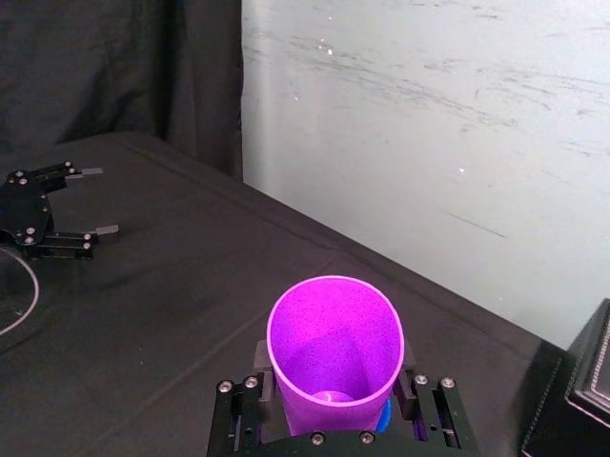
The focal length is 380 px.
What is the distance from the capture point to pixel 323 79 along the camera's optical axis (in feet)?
2.52

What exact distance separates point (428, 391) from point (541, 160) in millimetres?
534

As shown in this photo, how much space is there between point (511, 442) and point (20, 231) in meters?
0.44

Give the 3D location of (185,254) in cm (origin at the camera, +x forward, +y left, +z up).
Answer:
(47.7, 15.7, -2.6)

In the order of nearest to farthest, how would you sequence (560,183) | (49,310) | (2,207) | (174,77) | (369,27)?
(2,207), (49,310), (560,183), (369,27), (174,77)

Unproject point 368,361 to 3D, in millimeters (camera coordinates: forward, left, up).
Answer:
(184, -29, -62)

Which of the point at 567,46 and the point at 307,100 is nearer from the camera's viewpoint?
the point at 567,46

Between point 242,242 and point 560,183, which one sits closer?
point 242,242

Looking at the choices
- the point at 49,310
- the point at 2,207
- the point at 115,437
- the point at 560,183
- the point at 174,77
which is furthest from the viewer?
the point at 174,77

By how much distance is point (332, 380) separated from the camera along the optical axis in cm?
20.4

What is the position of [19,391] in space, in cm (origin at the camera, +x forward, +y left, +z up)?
(31.5, 24.5, -13.3)

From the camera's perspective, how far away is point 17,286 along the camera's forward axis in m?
0.41

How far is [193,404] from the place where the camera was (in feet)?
1.04

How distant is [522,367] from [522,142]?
0.35 metres

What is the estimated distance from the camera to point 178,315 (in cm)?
39.6

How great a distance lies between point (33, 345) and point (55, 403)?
2.99 inches

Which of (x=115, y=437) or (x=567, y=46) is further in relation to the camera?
(x=567, y=46)

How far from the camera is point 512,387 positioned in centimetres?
35.2

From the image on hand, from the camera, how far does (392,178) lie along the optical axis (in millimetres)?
750

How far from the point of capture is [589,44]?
47.2 centimetres

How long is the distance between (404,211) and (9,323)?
2.109ft

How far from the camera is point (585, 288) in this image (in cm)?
58.3

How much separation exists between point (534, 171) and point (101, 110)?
2.605 feet
